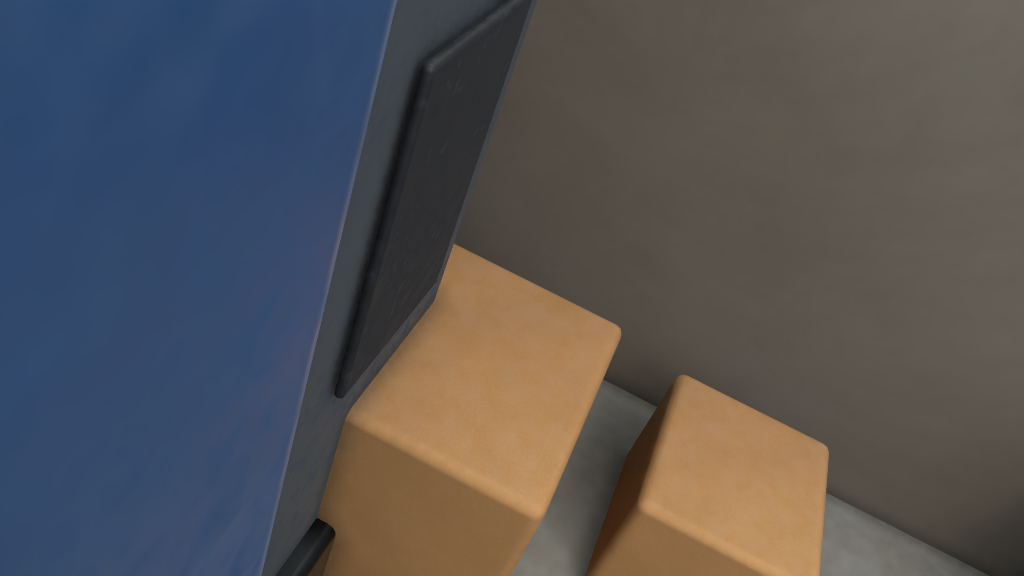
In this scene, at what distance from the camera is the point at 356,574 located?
147.0 centimetres

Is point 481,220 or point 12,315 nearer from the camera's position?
point 12,315

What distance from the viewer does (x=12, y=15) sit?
131mm

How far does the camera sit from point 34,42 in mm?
137

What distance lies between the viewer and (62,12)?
0.459 feet

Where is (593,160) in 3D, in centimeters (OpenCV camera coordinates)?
(17.6, -27.6, 185.4)

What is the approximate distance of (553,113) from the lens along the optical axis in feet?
5.999

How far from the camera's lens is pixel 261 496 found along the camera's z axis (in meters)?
0.404

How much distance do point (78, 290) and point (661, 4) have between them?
1593 millimetres

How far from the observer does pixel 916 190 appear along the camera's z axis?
64.97 inches

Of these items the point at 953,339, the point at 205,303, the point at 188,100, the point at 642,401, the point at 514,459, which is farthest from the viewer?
the point at 642,401

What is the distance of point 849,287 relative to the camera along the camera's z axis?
1804 millimetres

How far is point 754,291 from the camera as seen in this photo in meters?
1.886

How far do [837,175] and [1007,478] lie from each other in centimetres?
82.8

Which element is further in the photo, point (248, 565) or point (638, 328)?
point (638, 328)

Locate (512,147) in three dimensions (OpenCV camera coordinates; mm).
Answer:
(1, -313, 1906)

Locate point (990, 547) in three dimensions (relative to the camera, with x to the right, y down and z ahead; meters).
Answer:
(1.132, 0.614, 2.027)

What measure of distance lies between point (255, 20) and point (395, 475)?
1.154 meters

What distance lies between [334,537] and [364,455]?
224 millimetres

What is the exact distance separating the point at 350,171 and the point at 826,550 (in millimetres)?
1944

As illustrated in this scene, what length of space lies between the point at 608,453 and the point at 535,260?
19.01 inches

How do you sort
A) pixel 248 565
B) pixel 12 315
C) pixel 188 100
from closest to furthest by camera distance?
pixel 12 315 → pixel 188 100 → pixel 248 565

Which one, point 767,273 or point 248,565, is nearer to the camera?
point 248,565
